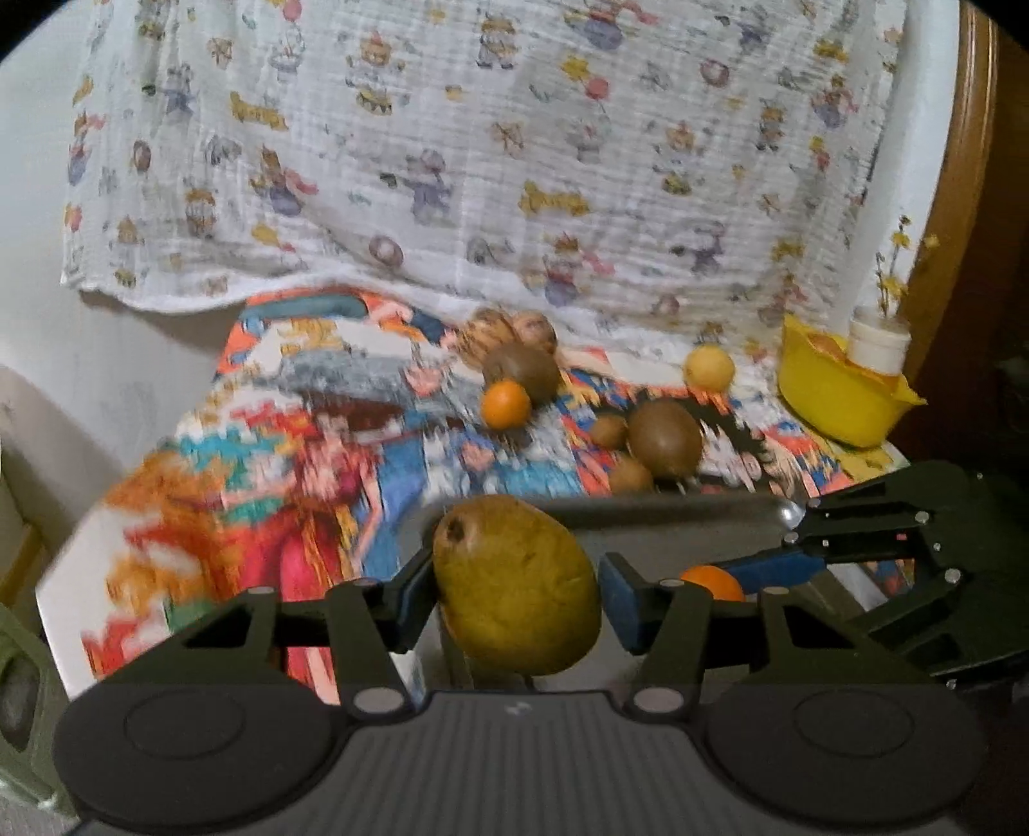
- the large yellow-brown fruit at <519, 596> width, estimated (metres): 0.045
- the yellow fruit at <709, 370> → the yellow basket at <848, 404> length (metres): 0.178
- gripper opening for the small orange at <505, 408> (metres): 0.036
